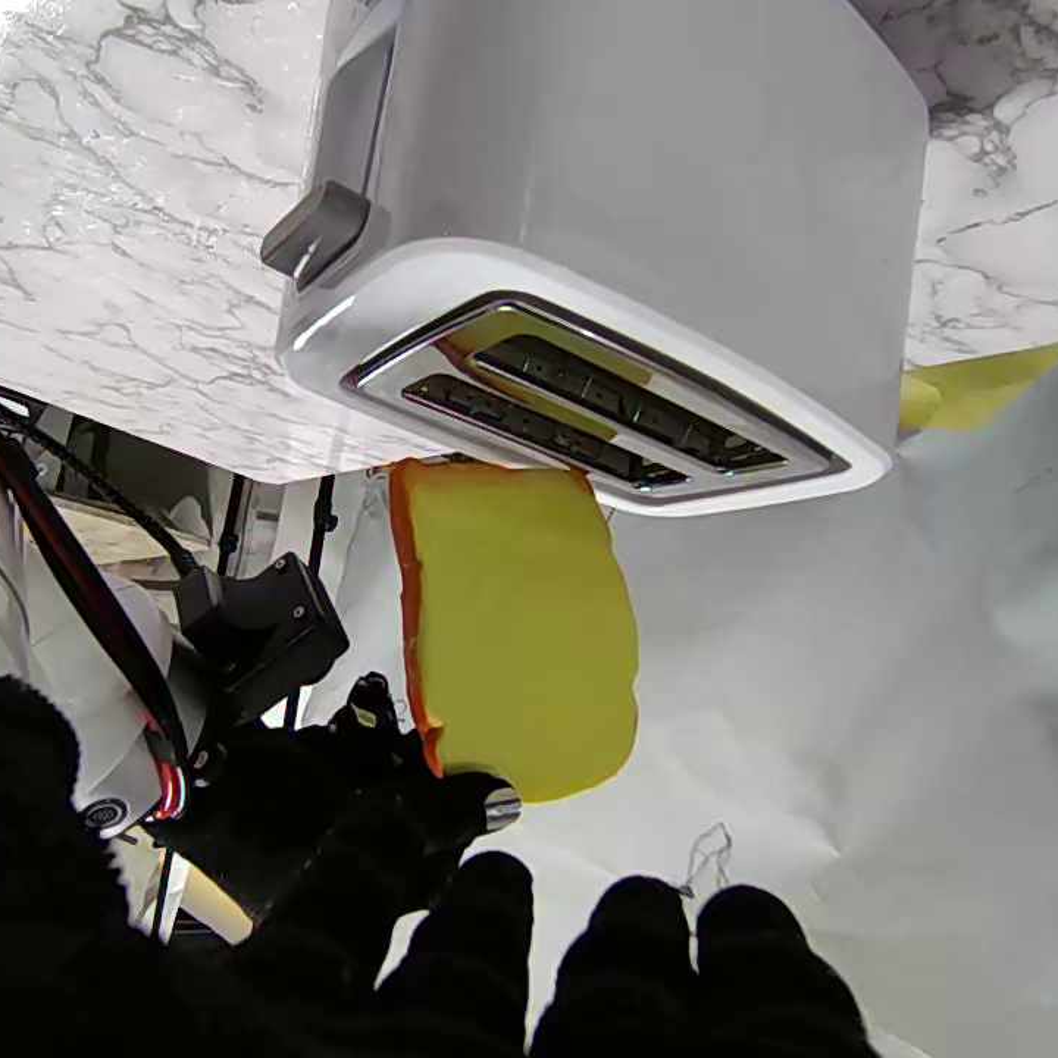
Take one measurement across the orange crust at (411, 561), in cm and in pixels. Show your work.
Actual span ~ 10.8 cm
Edges: (405, 460), (422, 743)
Apparent span = sqrt((422 - 405)**2 + (743 - 460)**2) = 284 px
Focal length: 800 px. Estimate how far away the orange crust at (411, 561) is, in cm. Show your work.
Distance = focal length * actual span / apparent span = 800 * 10.8 / 284 = 30.4 cm
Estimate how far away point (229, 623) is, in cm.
24.8
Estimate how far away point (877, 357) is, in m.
0.276
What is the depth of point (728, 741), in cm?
83.0
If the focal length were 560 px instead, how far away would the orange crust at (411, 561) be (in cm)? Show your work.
Distance = focal length * actual span / apparent span = 560 * 10.8 / 284 = 21.3 cm
